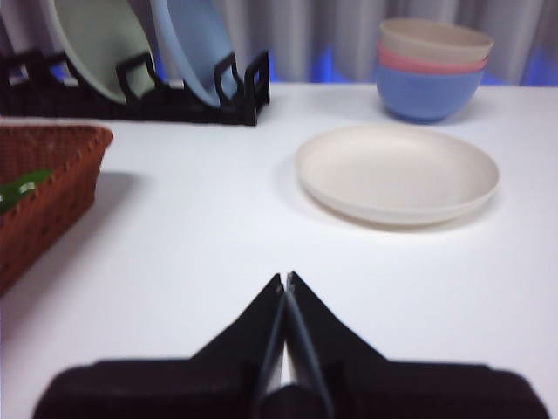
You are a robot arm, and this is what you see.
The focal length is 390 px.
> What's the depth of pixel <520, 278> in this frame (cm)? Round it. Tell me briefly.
29cm or so.
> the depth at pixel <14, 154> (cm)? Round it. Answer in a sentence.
The depth is 40cm.
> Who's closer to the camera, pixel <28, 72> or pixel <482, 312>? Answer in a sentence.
Pixel <482, 312> is closest.
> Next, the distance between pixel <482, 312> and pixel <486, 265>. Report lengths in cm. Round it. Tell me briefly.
About 5cm, straight-line.
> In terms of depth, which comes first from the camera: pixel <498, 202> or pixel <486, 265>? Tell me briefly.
Pixel <486, 265>, it seems.
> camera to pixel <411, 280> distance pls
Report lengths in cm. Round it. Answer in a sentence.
The depth is 30cm.
